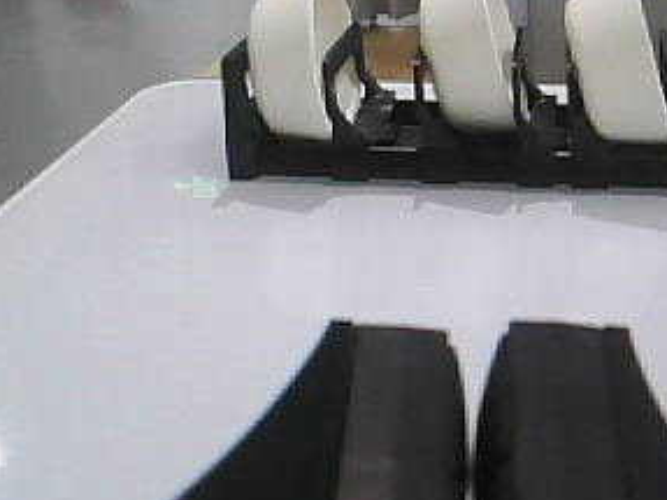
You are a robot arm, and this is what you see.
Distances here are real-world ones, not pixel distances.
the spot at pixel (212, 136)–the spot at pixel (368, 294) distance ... 275 mm
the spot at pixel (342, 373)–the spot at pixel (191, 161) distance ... 673 mm
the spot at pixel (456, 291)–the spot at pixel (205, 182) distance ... 223 mm
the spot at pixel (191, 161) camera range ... 778 mm
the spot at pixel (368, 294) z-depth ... 587 mm
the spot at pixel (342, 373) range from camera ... 116 mm
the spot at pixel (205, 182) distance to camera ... 742 mm
